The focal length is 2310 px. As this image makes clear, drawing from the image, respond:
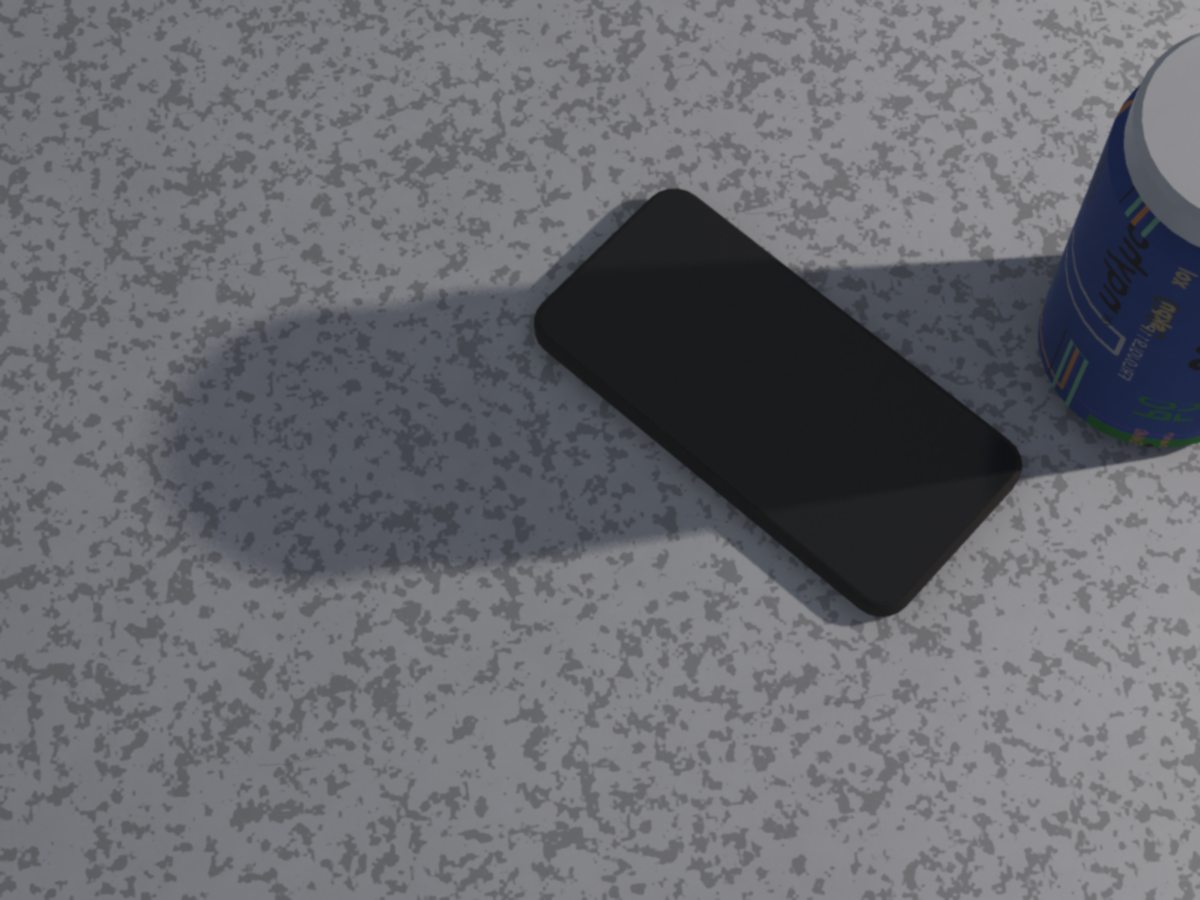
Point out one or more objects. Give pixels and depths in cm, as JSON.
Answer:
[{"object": "phone", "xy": [779, 400], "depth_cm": 70.6}]

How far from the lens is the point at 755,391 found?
2.319 feet

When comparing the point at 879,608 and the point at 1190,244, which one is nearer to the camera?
the point at 1190,244

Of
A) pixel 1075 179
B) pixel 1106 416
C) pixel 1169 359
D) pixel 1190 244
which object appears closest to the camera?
pixel 1190 244

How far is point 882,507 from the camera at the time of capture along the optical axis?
69.2cm

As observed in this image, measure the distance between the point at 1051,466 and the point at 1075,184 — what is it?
0.330 ft

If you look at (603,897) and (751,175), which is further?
(751,175)

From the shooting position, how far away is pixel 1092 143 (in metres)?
0.753

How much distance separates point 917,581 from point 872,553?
0.051ft

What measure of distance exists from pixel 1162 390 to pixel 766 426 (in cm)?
11.8

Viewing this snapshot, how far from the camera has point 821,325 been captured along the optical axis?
71.6 centimetres

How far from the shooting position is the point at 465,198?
743mm

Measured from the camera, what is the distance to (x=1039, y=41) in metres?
0.768

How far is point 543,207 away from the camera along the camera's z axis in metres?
0.742

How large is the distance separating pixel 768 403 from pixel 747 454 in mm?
18

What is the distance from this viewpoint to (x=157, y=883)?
65.3cm

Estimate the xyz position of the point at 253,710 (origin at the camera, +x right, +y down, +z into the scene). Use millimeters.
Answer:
(-101, 76, 674)

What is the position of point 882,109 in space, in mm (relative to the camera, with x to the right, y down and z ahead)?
(93, -112, 757)
